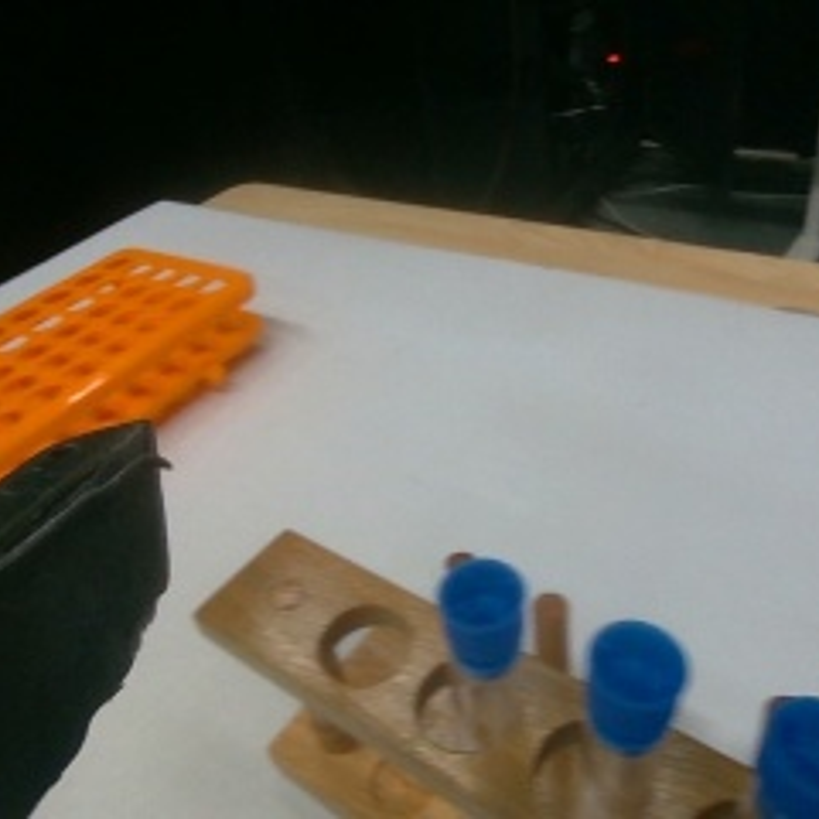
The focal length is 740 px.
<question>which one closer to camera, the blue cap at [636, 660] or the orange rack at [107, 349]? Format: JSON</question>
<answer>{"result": "blue cap"}</answer>
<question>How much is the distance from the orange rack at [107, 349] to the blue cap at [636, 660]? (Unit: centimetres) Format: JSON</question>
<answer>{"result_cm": 34.3}</answer>
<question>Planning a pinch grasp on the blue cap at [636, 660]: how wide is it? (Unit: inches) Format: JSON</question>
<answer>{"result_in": 0.6}</answer>
